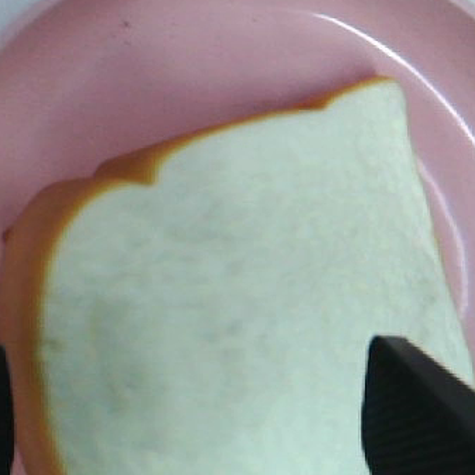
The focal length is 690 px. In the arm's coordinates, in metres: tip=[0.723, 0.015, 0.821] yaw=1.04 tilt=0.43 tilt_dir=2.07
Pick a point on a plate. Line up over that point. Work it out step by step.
Plate: at (193, 33)
Going straight down, the gripper lands at: (138, 342)
Offset right in the picture ≈ 0.023 m
Offset up in the picture ≈ 0.084 m
Picture right, in the arm's axes = (cos(yaw), sin(yaw)) = (cos(1.04), sin(1.04)) = (0.506, 0.862)
Picture up, in the arm's axes = (-sin(yaw), cos(yaw)) = (-0.862, 0.506)
Move = offset right × picture right + offset up × picture up = 0.023 × (0.506, 0.862) + 0.084 × (-0.862, 0.506) = (-0.061, 0.062) m
Goal = tip + move = (0.723, 0.015) + (-0.061, 0.062) = (0.662, 0.077) m
Distance to move = √((-0.061)² + 0.062²) = 0.087 m
Lined up before the move (within 0.02 m)? 0.087 ≥ 0.02, so no
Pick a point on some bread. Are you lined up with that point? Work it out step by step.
Bread: at (196, 293)
Going straight down, the gripper lands at: (138, 342)
Offset right in the picture ≈ 0.015 m
Offset up in the picture ≈ 0.011 m
Picture right, in the arm's axes = (cos(yaw), sin(yaw)) = (cos(1.04), sin(1.04)) = (0.506, 0.862)
Picture up, in the arm's axes = (-sin(yaw), cos(yaw)) = (-0.862, 0.506)
Move = offset right × picture right + offset up × picture up = 0.015 × (0.506, 0.862) + 0.011 × (-0.862, 0.506) = (-0.002, 0.018) m
Goal = tip + move = (0.723, 0.015) + (-0.002, 0.018) = (0.721, 0.033) m
Distance to move = √((-0.002)² + 0.018²) = 0.018 m
Lined up (within 0.02 m)? 0.018 < 0.02, so yes
